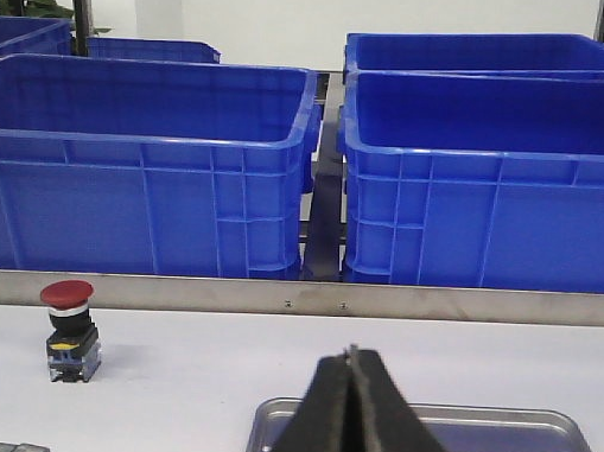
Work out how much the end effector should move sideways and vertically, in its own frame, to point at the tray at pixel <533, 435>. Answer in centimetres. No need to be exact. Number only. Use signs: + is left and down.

-14, 21

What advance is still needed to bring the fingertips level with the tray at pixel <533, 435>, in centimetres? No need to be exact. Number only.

25

